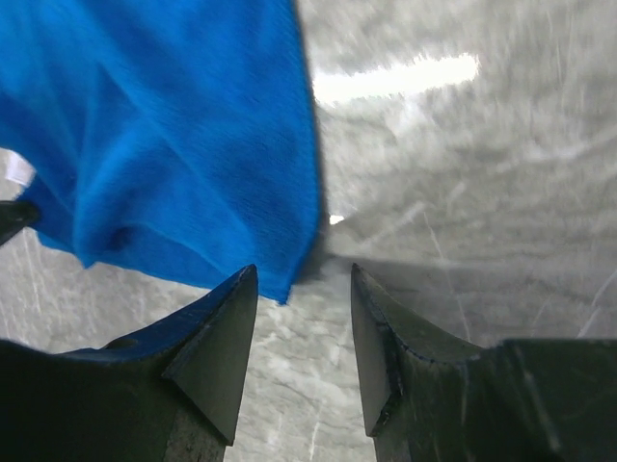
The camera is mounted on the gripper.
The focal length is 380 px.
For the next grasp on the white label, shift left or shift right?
Left, no doubt.
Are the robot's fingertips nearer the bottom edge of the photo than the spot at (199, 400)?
No.
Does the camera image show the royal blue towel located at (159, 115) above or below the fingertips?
The royal blue towel located at (159, 115) appears above the fingertips in the camera image.
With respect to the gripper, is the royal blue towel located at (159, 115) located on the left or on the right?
The answer is left.
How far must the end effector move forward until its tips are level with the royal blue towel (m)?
0.058 metres along the approach axis.
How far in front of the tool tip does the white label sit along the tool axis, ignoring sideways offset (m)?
Looks like 0.172 metres.
